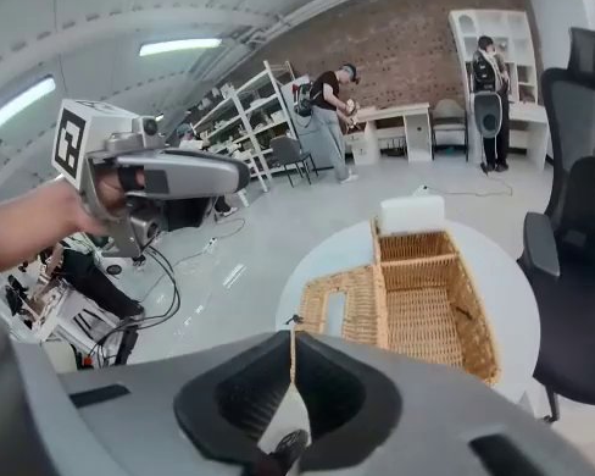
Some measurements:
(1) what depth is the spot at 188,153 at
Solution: 0.5ft.
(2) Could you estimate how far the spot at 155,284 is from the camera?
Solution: The camera is 7.1ft from the spot at 155,284.
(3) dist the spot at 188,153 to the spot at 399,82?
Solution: ~11.6ft
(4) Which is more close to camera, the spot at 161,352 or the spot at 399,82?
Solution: The spot at 161,352, it seems.
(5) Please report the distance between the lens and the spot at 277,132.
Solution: 11.6ft, roughly.
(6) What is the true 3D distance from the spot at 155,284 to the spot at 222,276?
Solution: roughly 4.2ft
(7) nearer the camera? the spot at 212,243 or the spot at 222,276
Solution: The spot at 222,276 is the nearer one.
